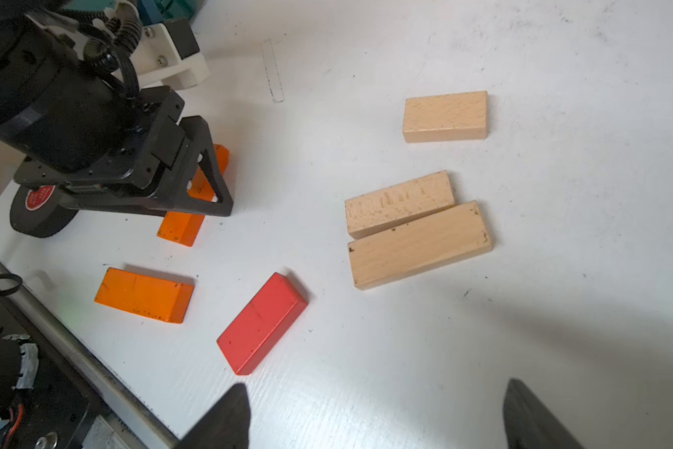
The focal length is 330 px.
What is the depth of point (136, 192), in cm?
21.3
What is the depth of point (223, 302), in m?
0.259
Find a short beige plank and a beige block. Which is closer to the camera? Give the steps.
Short beige plank: at (446, 237), depth ≈ 21.0 cm
Beige block: at (449, 117), depth ≈ 24.1 cm
Depths: 21.0 < 24.1
Answer: short beige plank
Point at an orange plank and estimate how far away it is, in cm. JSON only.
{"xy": [153, 298], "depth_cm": 27.0}
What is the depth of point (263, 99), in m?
0.333
